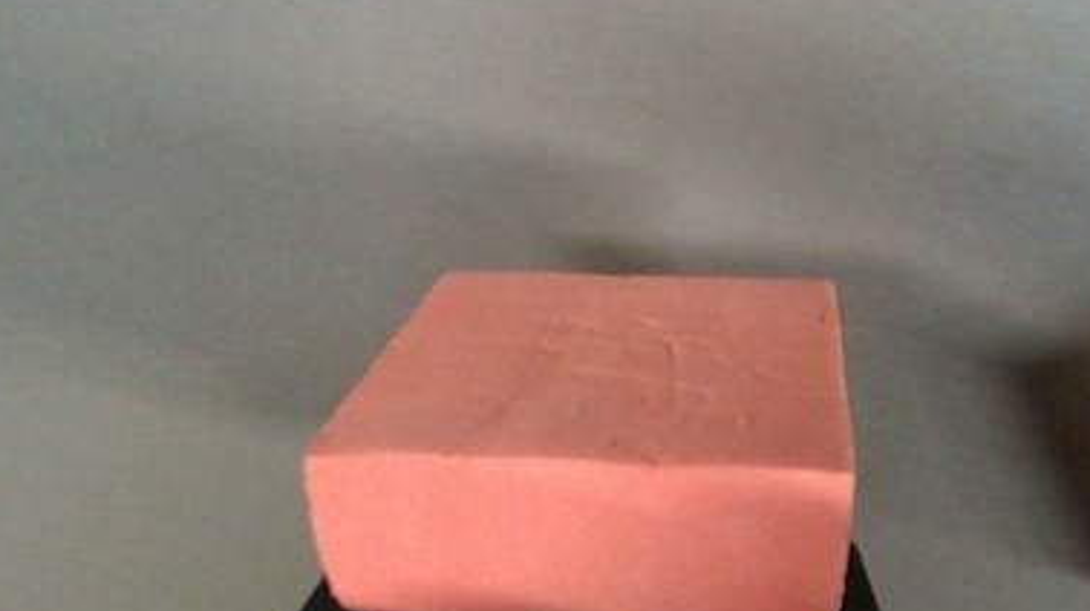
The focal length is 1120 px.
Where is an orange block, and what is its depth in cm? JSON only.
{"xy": [583, 482], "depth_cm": 12.5}
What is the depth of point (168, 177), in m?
0.226
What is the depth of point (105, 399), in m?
0.239
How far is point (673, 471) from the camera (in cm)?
12.3
